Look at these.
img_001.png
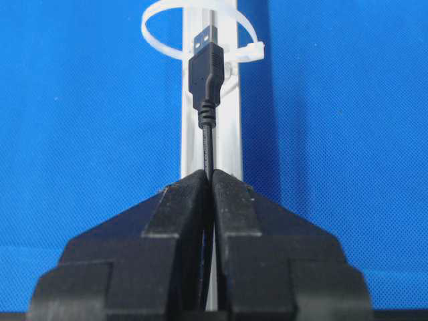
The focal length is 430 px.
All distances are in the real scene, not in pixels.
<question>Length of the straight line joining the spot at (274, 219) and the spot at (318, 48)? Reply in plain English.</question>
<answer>From the spot at (274, 219) to the spot at (318, 48) it is 19.1 centimeters.</answer>
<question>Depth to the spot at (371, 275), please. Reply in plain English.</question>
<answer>The spot at (371, 275) sits 21.3 centimeters from the camera.</answer>
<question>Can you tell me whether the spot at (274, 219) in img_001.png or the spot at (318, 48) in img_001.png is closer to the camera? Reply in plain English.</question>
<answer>Checking the spot at (274, 219) in img_001.png against the spot at (318, 48) in img_001.png, the one with less depth is the spot at (274, 219) in img_001.png.</answer>
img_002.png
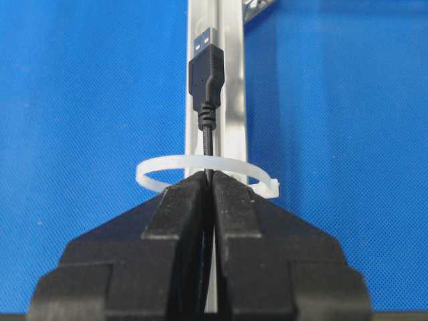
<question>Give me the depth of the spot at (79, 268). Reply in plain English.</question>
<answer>The distance from the camera to the spot at (79, 268) is 7.2 centimeters.</answer>
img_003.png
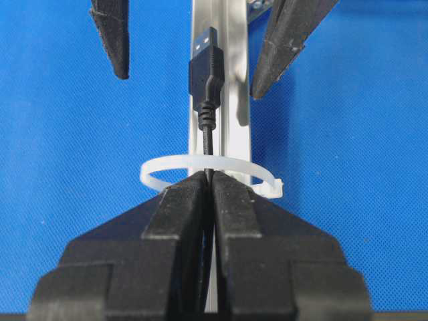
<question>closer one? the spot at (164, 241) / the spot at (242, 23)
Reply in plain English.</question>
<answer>Looking at the spot at (164, 241) and the spot at (242, 23), the camera sits closer to the spot at (164, 241).</answer>
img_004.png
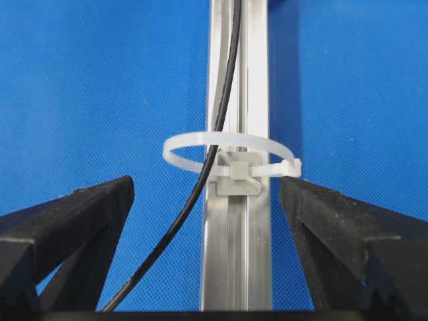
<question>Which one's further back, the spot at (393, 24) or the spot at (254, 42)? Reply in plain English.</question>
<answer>Looking at the spot at (393, 24) and the spot at (254, 42), the one further back is the spot at (393, 24).</answer>
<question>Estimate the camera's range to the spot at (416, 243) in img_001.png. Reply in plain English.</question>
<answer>Relative to the camera, the spot at (416, 243) in img_001.png sits at a depth of 21.9 centimeters.</answer>
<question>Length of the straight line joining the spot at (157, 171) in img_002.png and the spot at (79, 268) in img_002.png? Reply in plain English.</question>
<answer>The segment joining the spot at (157, 171) in img_002.png and the spot at (79, 268) in img_002.png has a length of 15.5 centimeters.</answer>
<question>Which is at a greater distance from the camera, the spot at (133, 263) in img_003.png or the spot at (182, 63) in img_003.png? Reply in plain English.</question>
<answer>Between the spot at (133, 263) in img_003.png and the spot at (182, 63) in img_003.png, the more distant from the lens is the spot at (182, 63) in img_003.png.</answer>
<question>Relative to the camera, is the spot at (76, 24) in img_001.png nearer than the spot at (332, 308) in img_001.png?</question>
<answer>No.</answer>
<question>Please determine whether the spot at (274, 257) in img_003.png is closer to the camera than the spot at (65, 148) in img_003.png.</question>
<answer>Yes.</answer>
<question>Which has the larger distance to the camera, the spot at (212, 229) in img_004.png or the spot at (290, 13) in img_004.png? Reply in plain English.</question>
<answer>Comparing the spot at (212, 229) in img_004.png with the spot at (290, 13) in img_004.png, the object at greater depth is the spot at (290, 13) in img_004.png.</answer>
